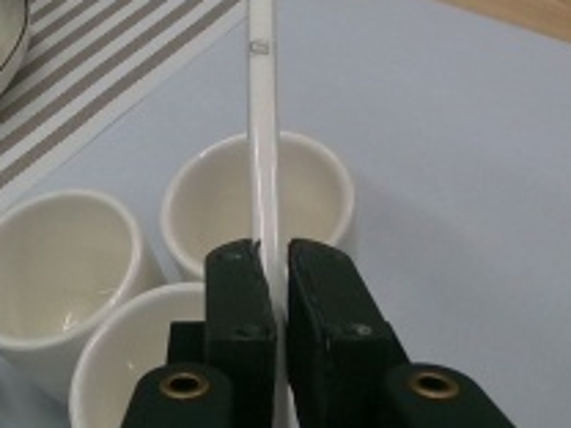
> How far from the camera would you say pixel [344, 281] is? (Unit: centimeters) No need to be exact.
It's roughly 9 cm from the lens.
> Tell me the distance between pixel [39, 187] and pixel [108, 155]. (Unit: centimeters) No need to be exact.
Roughly 4 cm.
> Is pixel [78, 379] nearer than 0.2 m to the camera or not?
Yes.
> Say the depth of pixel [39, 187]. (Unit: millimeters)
Roughly 305 mm from the viewpoint.
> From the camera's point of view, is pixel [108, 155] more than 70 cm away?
No.
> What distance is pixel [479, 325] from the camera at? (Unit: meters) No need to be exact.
Roughly 0.23 m from the viewpoint.
